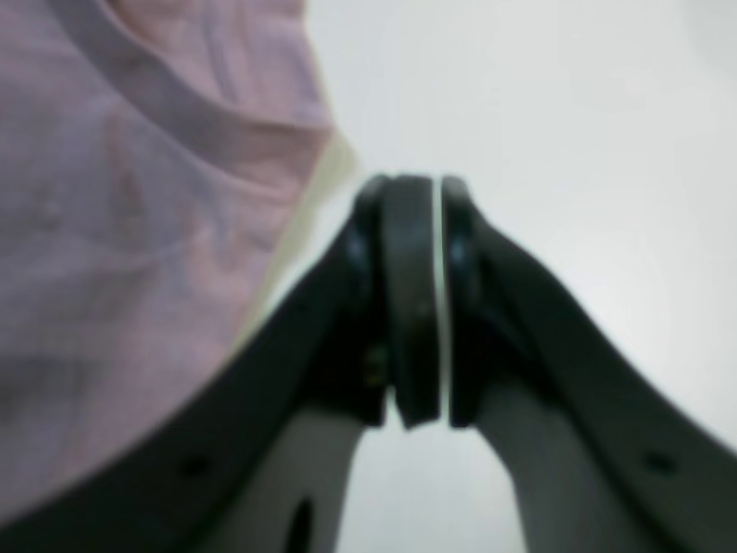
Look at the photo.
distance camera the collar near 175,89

~187 millimetres

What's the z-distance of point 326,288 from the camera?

~90 millimetres

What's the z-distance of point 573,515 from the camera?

~67 millimetres

